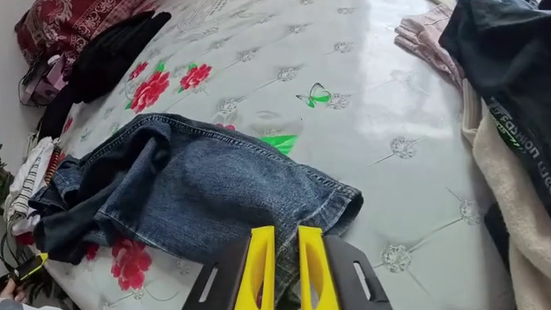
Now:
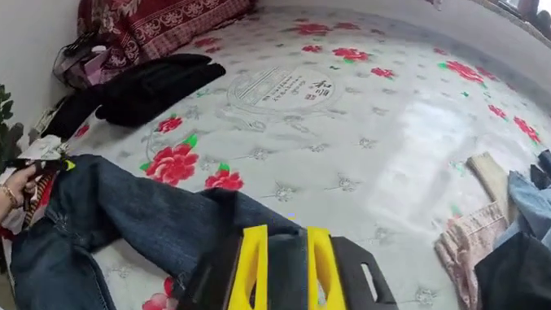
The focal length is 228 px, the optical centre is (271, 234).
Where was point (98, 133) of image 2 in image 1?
[82, 114]
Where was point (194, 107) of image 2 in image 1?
[154, 49]
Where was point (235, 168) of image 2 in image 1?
[202, 61]
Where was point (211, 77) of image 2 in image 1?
[160, 24]
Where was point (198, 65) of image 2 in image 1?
[144, 20]
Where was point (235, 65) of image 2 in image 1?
[177, 7]
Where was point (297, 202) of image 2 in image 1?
[259, 55]
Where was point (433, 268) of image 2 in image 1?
[402, 56]
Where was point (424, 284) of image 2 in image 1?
[398, 67]
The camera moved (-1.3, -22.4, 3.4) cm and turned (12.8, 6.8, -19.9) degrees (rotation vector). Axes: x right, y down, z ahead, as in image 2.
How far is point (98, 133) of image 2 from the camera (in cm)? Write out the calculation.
Same point in image 1: (82, 114)
Lens distortion: too large to triangulate
Estimated depth: about 73.0 cm
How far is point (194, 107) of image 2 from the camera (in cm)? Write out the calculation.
Same point in image 1: (154, 49)
Lens distortion: too large to triangulate
Estimated depth: about 68.3 cm
